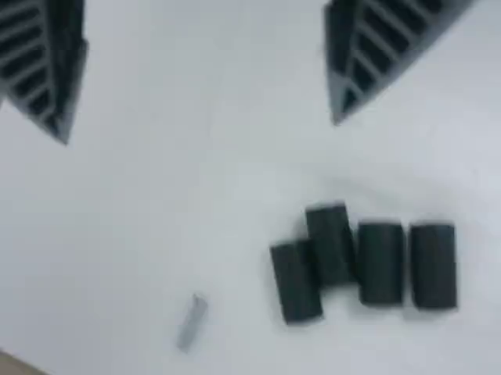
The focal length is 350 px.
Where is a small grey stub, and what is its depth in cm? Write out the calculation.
Pixel: (189, 322)
Edges: (181, 350), (203, 297)
Size in pixels = sqrt((203 - 181)^2 + (350 - 297)^2) = 57 px
Physical size: about 4.6 cm
Distance from the camera = focal length * physical size / size in pixels = 350 * 4.6 / 57 = 28.2 cm
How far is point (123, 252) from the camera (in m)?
0.30
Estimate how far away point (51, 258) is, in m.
0.29
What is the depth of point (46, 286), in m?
0.29
